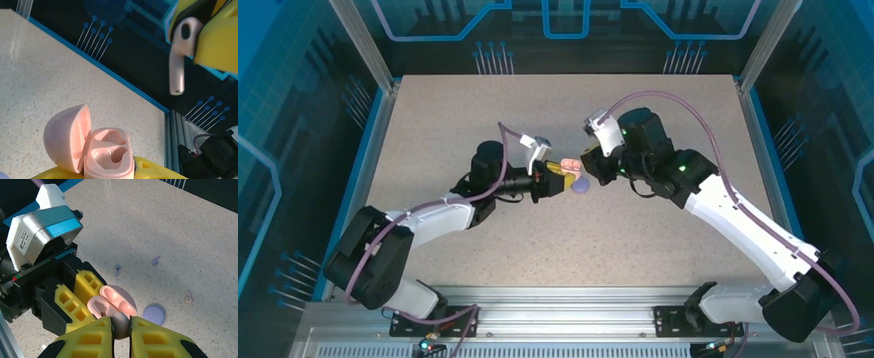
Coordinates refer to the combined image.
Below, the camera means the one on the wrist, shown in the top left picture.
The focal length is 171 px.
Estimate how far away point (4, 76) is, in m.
0.377
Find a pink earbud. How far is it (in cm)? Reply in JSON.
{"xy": [179, 55], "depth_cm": 7.4}
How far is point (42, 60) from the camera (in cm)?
49.4
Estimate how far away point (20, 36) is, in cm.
53.2
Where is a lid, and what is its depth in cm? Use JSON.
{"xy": [66, 137], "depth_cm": 6.1}
